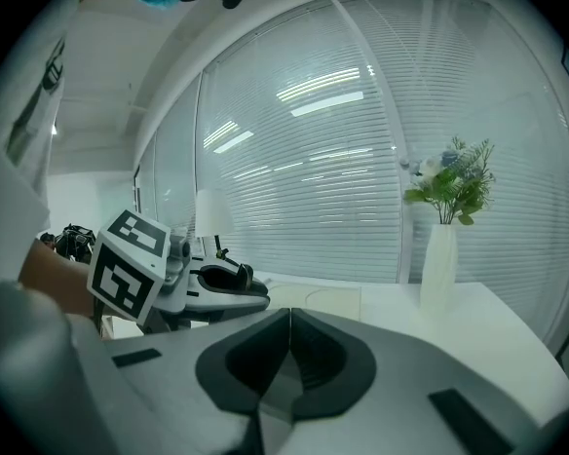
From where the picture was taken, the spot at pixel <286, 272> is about 637 mm away.
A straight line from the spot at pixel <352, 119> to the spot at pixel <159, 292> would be 649 mm long.
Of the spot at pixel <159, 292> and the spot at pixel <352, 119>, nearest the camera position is the spot at pixel <159, 292>.
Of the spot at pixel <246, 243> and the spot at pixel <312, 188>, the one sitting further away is the spot at pixel <246, 243>.
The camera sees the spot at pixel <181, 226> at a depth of 1154 mm.
